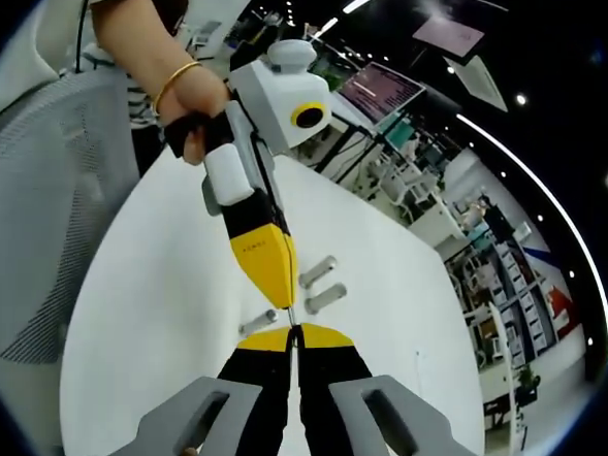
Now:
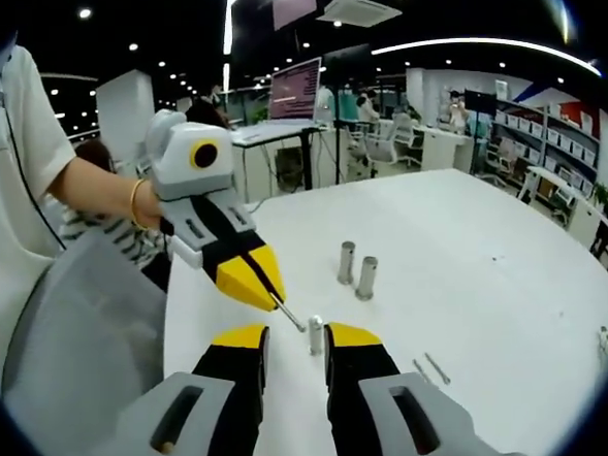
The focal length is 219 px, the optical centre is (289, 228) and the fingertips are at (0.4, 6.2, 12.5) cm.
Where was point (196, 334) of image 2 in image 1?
[149, 243]
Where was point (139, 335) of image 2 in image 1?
[87, 189]
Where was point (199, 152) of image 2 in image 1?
[310, 110]
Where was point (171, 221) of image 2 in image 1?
[235, 132]
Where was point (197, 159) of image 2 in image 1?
[302, 114]
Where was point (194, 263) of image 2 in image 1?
[229, 195]
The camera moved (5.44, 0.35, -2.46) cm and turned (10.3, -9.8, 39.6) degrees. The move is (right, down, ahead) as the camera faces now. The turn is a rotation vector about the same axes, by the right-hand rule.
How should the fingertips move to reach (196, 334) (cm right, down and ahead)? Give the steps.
Same point in image 1: (149, 243)
Lens distortion: noticeable, but triangulation still works here
Corrected for the turn = (149, 243) rotated by (-10.3, 9.8, -39.6) degrees = (240, 351)
Shift in x = 240 - 196 = 44 px
Pixels from centre = 240 - 289 = -49 px
Depth = (focal length * move right - pixels from centre * move ahead) / shift = (219 * 5.44 - (-49) * (-2.46)) / 44 = (1191.36 - 120.54) / 44 = 1070.82 / 44 = 24.3 cm
Right of the camera ~ -12.2 cm
Down from the camera ~ 13.9 cm
From the fingertips = (right, down, depth) - fingertips = (-12.2, 13.9, 24.3) - (0.4, 6.2, 12.5) = (-12.6, 7.7, 11.8) cm
Between the fingers? no
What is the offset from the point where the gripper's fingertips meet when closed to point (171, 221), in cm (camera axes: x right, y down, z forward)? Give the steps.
Same point in image 1: (235, 132)
Lens distortion: noticeable, but triangulation still works here
Corrected for the turn = (235, 132) rotated by (-10.3, 9.8, -39.6) degrees = (241, 215)
Shift in x = 241 - 171 = 70 px
Pixels from centre = 241 - 289 = -48 px
Depth = (focal length * move right - pixels from centre * move ahead) / shift = (219 * 5.44 - (-48) * (-2.46)) / 70 = (1191.36 - 118.08) / 70 = 1073.28 / 70 = 15.3 cm
Right of the camera ~ -9.2 cm
Down from the camera ~ -0.6 cm
From the fingertips = (right, down, depth) - fingertips = (-9.2, -0.6, 15.3) - (0.4, 6.2, 12.5) = (-9.6, -6.8, 2.8) cm
Between the fingers? no
